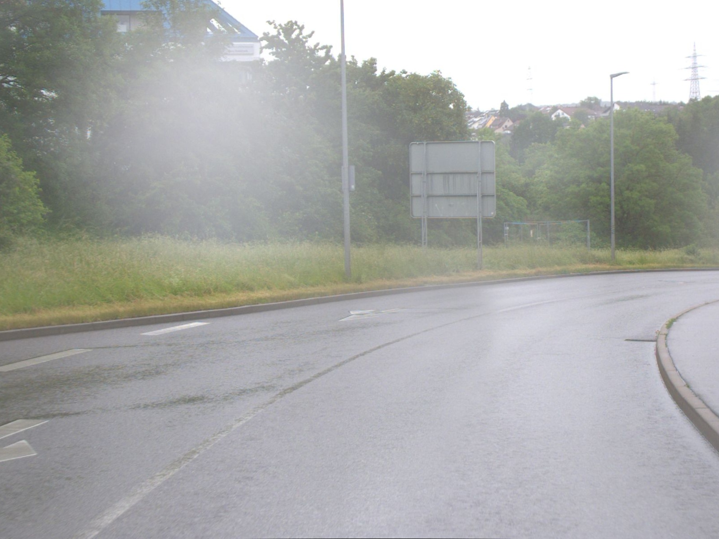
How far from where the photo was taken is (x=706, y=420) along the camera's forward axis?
13163mm

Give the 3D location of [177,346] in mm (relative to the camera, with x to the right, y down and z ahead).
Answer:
(-2403, 1017, 20315)

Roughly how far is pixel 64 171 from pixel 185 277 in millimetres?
21890

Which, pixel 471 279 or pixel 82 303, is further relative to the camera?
pixel 471 279

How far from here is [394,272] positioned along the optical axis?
41.9 meters

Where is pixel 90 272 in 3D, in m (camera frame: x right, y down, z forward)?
(-4.72, 0.05, 27.10)

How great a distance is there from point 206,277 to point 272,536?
2236cm

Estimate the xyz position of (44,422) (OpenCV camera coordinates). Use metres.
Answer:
(-2.55, 1.23, 12.46)

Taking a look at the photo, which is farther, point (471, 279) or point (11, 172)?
point (471, 279)

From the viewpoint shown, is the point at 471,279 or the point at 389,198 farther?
the point at 389,198

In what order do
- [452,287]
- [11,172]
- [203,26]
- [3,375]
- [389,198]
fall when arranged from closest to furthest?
[3,375]
[11,172]
[452,287]
[203,26]
[389,198]

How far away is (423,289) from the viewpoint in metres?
39.5

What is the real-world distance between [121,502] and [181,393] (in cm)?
601

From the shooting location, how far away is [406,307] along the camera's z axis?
31807 millimetres

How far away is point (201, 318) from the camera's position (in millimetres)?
25996

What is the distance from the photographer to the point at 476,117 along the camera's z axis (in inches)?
3137

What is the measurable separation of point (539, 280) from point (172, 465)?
40764 mm

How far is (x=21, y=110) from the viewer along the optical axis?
1976 inches

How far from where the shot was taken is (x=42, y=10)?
49.2 m

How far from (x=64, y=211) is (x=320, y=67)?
22.2m

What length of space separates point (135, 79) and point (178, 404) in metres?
42.4

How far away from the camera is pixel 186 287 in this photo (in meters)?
28.9

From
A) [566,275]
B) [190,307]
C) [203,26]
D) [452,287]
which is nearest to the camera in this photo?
[190,307]
